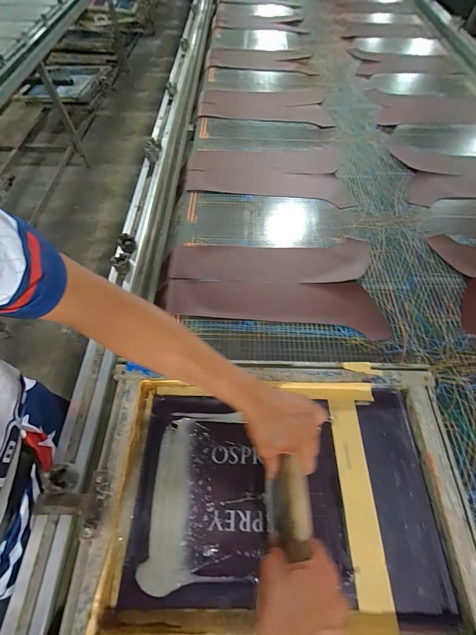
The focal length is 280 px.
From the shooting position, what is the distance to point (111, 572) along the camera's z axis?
0.38 metres

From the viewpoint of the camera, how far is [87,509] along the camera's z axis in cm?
38.8

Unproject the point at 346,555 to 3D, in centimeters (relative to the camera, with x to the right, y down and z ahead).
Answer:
(15.4, 33.7, 39.1)

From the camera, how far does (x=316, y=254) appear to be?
2.173ft

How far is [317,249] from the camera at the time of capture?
2.213 ft

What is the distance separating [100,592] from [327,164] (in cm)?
99.8

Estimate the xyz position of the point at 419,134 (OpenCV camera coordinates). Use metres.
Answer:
(0.567, -0.574, 0.866)

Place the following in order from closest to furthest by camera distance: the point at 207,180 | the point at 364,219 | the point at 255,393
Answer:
1. the point at 255,393
2. the point at 364,219
3. the point at 207,180

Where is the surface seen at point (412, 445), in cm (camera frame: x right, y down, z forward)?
(29.4, 21.6, 46.8)

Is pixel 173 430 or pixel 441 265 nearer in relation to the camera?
pixel 173 430

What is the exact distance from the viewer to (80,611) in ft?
1.12

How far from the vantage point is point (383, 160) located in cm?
83.8

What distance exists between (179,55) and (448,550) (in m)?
1.74

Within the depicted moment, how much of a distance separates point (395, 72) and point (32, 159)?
216.4cm

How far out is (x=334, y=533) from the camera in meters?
0.40

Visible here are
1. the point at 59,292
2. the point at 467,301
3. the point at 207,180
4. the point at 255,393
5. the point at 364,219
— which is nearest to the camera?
the point at 59,292

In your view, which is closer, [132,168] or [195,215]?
[195,215]

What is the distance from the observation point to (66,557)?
38.6 centimetres

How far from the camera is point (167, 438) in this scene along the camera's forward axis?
1.516ft

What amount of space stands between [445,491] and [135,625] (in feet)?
1.52

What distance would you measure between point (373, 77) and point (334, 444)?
4.150ft

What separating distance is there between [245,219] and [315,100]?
0.61 m

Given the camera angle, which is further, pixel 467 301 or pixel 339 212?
pixel 339 212
